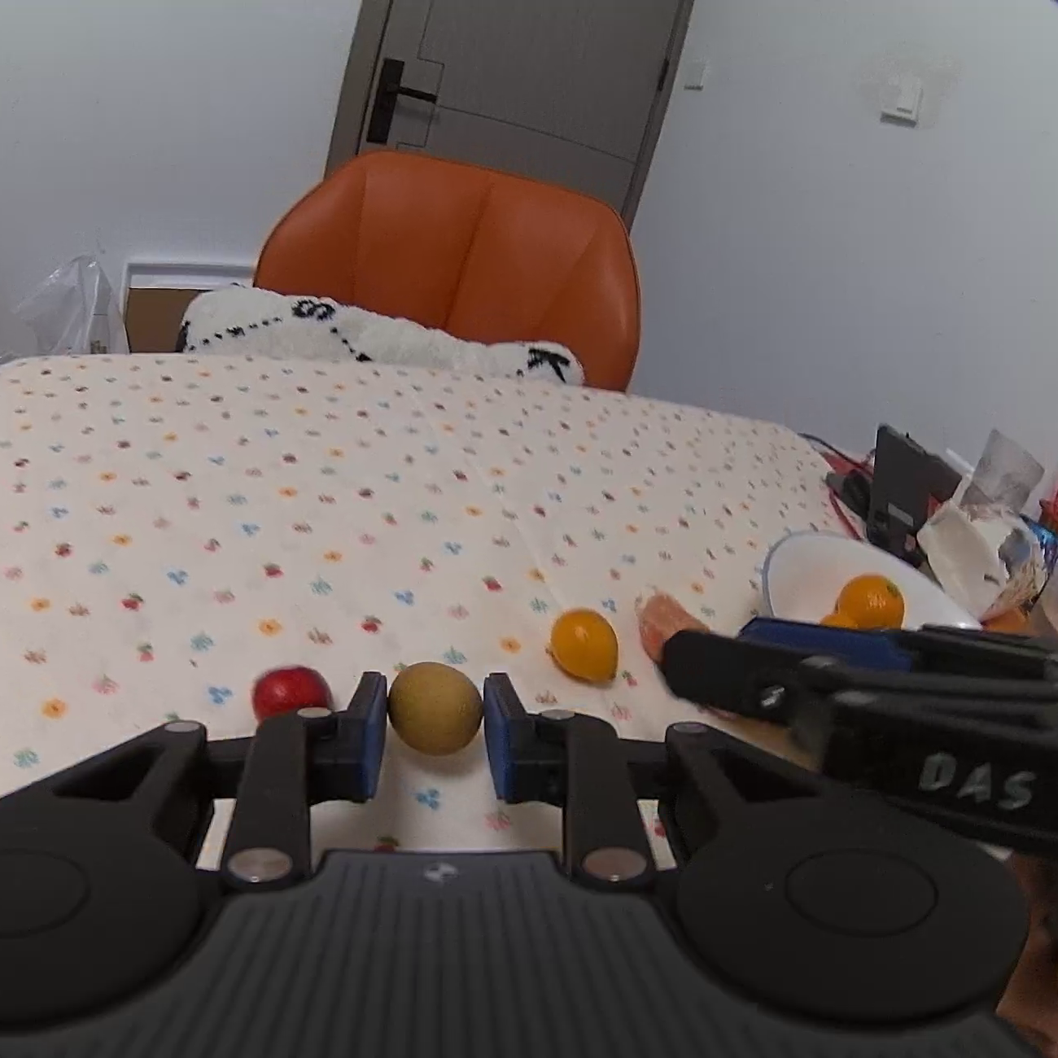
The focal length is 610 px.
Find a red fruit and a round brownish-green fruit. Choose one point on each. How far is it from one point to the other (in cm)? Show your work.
Red fruit: pixel (279, 692), depth ≈ 16.1 cm
Round brownish-green fruit: pixel (433, 699), depth ≈ 15.3 cm
Difference in the image plane ≈ 4.3 cm
Depth difference = 16.1 − 15.3 = 0.8 cm
Straight-line distance = √(difference in the image plane² + depth difference²) = √(4.3² + 0.8²) = 4.4 cm
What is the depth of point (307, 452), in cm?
30.8
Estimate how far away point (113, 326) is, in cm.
126.5
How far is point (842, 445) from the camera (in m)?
0.948
